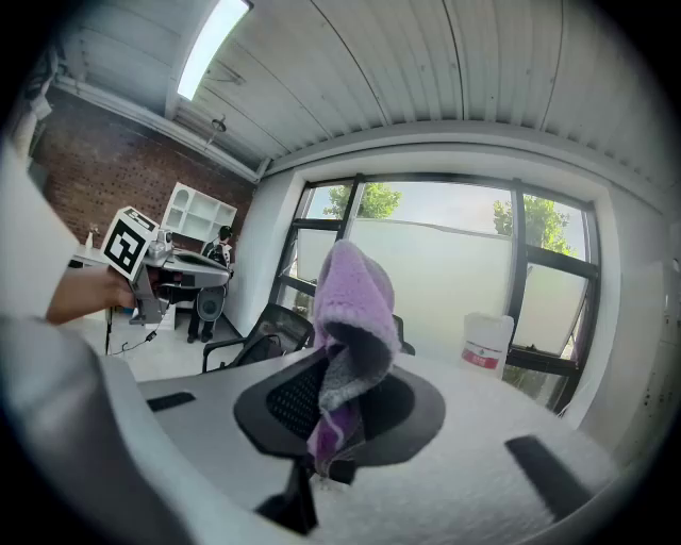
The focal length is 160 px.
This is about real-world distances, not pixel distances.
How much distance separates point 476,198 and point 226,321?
3.75 m

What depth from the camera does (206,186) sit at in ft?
6.53

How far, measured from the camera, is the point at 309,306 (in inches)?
83.91

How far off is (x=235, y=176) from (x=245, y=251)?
4.654 ft

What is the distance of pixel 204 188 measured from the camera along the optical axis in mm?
1972

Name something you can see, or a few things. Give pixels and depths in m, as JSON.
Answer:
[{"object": "purple fleece cloth", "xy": [351, 310], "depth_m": 0.071}]

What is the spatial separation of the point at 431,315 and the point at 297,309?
5.707 ft

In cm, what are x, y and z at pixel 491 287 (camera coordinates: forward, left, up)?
(101.8, -119.2, -16.4)

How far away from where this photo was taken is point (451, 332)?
1125 millimetres

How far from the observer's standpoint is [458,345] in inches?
42.36

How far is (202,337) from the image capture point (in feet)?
5.20

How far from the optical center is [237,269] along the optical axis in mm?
2432

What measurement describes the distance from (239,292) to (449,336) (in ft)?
8.98

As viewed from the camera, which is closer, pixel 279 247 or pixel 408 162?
pixel 408 162

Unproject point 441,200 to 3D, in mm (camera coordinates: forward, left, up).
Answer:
(1363, -958, 657)

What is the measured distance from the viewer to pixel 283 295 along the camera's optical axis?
7.627 ft

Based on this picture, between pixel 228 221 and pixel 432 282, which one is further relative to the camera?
pixel 228 221

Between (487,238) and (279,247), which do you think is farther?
(279,247)
